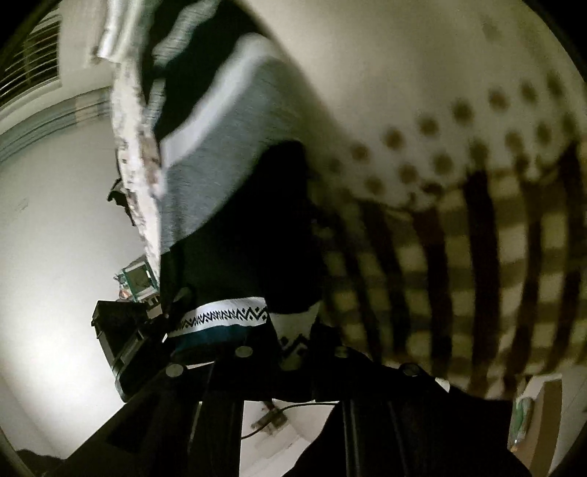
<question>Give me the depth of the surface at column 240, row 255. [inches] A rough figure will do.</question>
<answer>5 in, roughly.</answer>
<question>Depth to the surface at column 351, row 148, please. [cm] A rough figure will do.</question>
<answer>Looks like 10 cm.</answer>
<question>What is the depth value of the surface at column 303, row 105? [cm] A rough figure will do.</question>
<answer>That's 10 cm.</answer>
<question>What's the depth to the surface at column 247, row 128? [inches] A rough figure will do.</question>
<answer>It's roughly 5 in from the lens.</answer>
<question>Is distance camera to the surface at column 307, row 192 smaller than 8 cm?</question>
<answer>No.</answer>
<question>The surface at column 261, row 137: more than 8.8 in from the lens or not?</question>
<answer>No.</answer>
